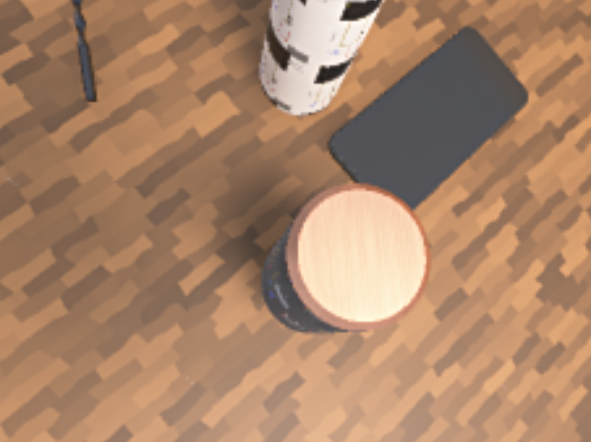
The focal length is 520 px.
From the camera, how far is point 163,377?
313mm

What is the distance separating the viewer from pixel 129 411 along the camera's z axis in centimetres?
30.6

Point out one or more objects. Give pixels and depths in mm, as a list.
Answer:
- phone (430, 119): 370 mm
- can (346, 262): 220 mm

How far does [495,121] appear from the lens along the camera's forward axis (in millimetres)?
379

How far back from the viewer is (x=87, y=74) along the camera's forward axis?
13.41 inches

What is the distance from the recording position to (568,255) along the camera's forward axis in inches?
14.72
